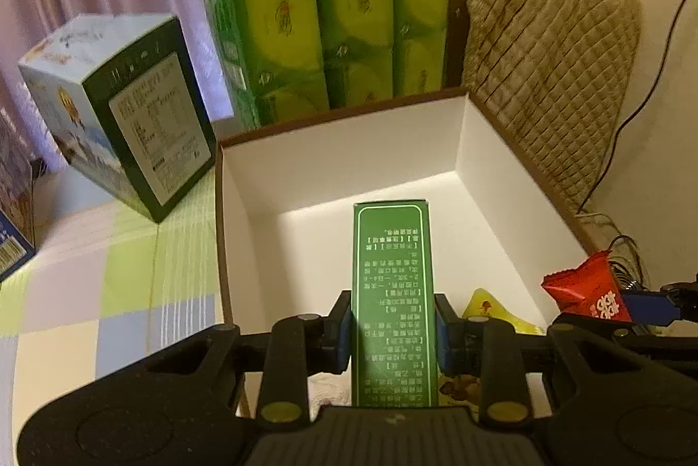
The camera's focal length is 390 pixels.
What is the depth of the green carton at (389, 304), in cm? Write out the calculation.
Real size ~ 2.8 cm
Edge pixels: (351, 305), (433, 303)
Size in the image = sqrt((433 - 351)**2 + (305 - 303)**2) = 82 px
Depth = focal length * real size / size in the image = 390 * 2.8 / 82 = 13.3 cm
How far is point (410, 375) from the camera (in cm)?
11.9
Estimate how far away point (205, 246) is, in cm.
37.9
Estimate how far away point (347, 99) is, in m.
0.401
